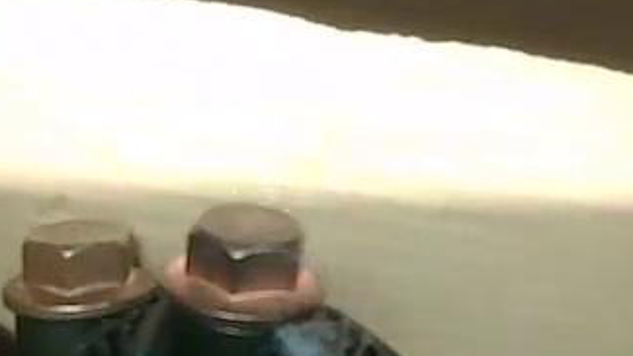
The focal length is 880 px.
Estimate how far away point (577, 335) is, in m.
0.140
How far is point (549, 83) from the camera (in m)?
0.135
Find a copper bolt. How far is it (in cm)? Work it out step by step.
Position in the image: (83, 270)
Endpoints: (22, 268), (145, 268)
Size in the image = 145 - 22 = 123 px
Physical size ≈ 1.6 cm
Depth = focal length × physical size / size in the image = 880 × 1.6 / 123 = 11.4 cm
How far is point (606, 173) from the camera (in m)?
0.137
